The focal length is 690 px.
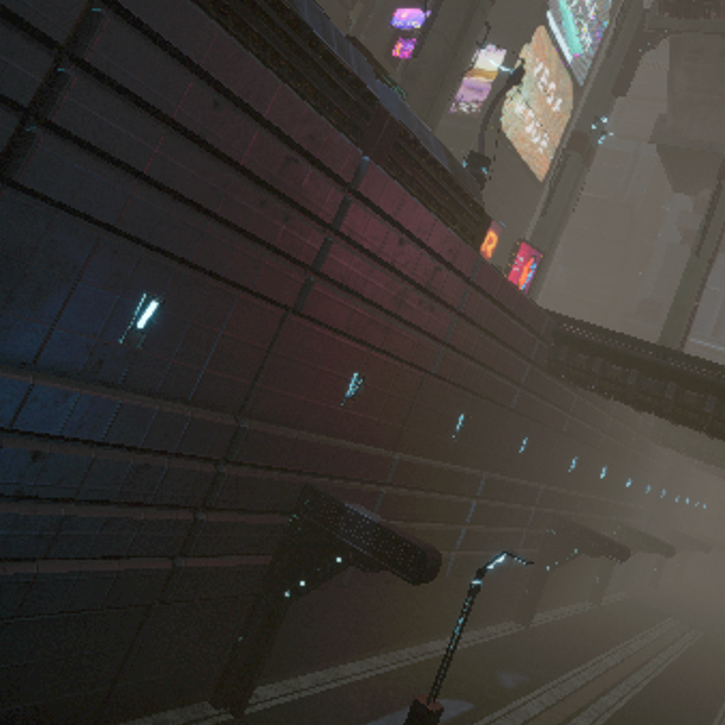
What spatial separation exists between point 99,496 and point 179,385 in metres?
2.13

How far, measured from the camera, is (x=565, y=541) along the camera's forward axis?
1193 inches

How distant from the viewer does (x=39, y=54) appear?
30.2 feet

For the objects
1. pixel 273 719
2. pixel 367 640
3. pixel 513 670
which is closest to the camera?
pixel 273 719

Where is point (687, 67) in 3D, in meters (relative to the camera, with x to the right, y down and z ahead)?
(17.12, -15.52, 32.46)

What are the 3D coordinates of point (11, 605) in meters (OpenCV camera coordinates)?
(-5.16, 3.58, 12.02)

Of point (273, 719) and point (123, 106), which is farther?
point (273, 719)

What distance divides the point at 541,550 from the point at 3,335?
25579mm

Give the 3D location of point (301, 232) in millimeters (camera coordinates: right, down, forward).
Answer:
(-1130, -2592, 13658)

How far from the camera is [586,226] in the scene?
61399mm

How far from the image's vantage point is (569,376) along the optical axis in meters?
24.7

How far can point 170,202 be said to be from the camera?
11406mm

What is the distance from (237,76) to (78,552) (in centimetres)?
821

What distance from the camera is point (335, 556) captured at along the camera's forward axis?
1578 centimetres

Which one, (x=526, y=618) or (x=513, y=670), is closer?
(x=513, y=670)

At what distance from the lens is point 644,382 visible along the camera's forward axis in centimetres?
2248

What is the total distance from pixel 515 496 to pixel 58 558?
18096mm

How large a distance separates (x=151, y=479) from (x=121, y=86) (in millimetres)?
6657

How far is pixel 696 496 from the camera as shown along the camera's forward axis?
63939mm

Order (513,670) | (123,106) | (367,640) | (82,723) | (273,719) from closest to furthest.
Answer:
1. (123,106)
2. (82,723)
3. (273,719)
4. (367,640)
5. (513,670)

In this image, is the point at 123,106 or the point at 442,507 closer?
the point at 123,106

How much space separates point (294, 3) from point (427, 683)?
18735 millimetres

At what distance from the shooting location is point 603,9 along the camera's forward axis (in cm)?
4036
